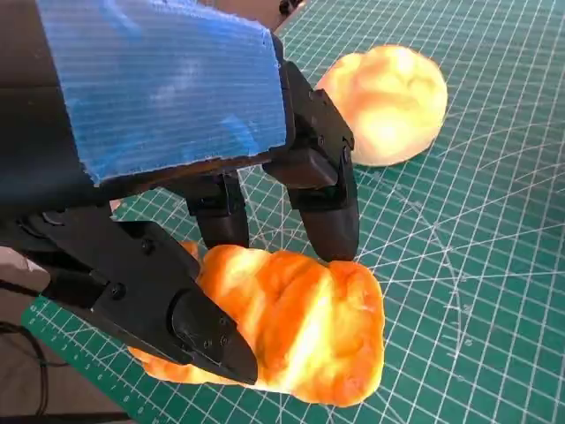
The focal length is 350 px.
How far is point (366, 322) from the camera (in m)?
0.128
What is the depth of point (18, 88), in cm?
4.8
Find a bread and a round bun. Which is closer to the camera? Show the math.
Bread: at (309, 317), depth ~ 12.3 cm
Round bun: at (387, 90), depth ~ 18.7 cm
Compare the depths: 12.3 < 18.7
Answer: bread
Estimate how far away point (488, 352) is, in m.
0.152
